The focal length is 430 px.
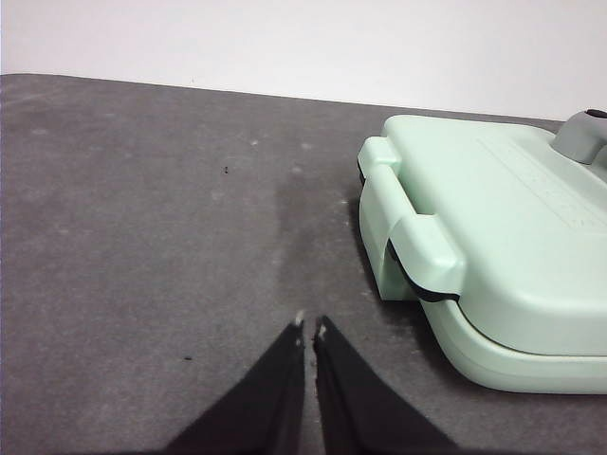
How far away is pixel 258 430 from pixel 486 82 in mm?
767

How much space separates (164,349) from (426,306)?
160 millimetres

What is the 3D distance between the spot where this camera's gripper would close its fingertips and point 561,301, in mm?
143

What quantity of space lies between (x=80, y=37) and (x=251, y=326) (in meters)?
0.57

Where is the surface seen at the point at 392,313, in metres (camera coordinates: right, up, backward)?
(0.057, -0.060, -0.300)

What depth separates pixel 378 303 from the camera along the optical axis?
307 mm

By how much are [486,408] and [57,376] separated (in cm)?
23.4

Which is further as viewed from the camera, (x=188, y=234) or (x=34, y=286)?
(x=188, y=234)

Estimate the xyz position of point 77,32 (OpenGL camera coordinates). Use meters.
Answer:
(-0.337, 0.282, -0.624)

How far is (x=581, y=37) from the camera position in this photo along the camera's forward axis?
0.69m

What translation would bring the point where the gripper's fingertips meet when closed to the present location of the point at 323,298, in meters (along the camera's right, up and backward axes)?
(0.008, -0.020, -0.182)

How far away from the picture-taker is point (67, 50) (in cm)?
63.6

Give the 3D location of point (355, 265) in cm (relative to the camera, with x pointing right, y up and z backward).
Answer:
(3.5, -3.0, -34.1)

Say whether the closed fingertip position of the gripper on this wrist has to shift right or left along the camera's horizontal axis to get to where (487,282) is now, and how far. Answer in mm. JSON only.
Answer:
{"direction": "right", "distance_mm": 87}

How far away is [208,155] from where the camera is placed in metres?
0.48

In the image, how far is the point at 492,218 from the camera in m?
0.26

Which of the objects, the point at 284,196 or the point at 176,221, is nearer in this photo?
the point at 176,221

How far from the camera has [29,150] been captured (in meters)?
0.44

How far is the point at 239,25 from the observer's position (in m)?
0.64

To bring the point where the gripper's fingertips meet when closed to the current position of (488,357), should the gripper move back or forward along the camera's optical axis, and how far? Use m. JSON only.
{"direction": "forward", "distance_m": 0.097}

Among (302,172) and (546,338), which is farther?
(302,172)

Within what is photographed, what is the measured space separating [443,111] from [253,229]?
0.50 metres

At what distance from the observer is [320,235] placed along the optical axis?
370mm

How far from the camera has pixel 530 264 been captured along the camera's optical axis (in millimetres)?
222

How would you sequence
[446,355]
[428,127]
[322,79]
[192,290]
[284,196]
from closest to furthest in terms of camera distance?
[446,355] < [192,290] < [428,127] < [284,196] < [322,79]

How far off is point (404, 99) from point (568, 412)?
1.892 feet

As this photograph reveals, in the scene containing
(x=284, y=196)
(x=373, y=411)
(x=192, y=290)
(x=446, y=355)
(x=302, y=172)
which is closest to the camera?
(x=373, y=411)
